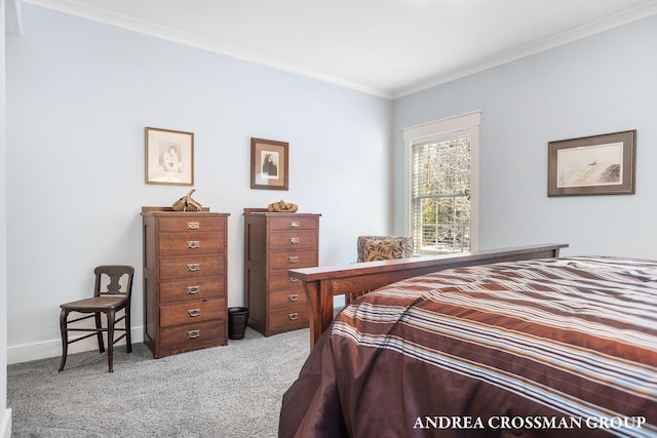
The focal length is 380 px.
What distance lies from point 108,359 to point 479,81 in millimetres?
4182

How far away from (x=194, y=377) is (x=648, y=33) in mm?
4144

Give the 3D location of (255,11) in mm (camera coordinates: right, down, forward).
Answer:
(-575, -1623, 2990)

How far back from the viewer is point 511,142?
377 centimetres

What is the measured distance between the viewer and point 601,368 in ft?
2.61

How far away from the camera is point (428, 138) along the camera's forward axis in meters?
4.59

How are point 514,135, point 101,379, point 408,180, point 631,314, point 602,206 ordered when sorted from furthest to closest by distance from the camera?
1. point 408,180
2. point 514,135
3. point 602,206
4. point 101,379
5. point 631,314

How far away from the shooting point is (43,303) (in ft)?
9.40

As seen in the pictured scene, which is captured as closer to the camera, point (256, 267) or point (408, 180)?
point (256, 267)

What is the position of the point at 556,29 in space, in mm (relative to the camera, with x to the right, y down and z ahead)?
(1944, -1617, 3252)

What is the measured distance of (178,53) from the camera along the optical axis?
3.38 m

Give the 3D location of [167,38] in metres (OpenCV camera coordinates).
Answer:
(-1.39, -1.57, 3.32)

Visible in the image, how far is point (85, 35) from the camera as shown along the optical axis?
2.97 m

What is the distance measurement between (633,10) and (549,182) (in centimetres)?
141

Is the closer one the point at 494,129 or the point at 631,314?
the point at 631,314

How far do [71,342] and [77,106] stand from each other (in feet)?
5.80

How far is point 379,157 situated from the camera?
4887mm

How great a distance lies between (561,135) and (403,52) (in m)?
1.64

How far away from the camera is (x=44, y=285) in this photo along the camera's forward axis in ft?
9.39

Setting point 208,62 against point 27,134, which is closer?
point 27,134

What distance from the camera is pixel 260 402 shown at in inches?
85.4

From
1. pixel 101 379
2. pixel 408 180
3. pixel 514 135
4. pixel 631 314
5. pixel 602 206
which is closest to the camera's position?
pixel 631 314

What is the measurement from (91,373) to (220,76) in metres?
2.67
